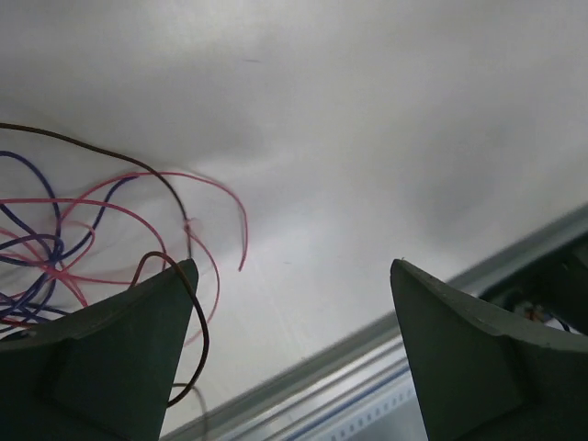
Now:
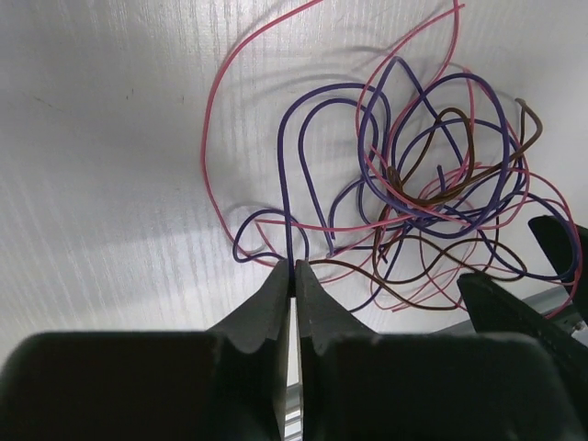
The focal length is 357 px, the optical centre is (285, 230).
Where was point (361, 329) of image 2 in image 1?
on the gripper
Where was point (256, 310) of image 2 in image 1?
on the gripper
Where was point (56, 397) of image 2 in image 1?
on the gripper
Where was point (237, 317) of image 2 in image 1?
on the gripper
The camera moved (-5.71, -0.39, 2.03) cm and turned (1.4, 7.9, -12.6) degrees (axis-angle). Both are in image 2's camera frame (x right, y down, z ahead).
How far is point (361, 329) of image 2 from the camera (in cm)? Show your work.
Same point in image 1: it moves with the camera, so can't triangulate
Depth ≈ 7.5 cm
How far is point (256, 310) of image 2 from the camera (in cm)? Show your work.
Same point in image 1: it moves with the camera, so can't triangulate
Depth ≈ 8.9 cm
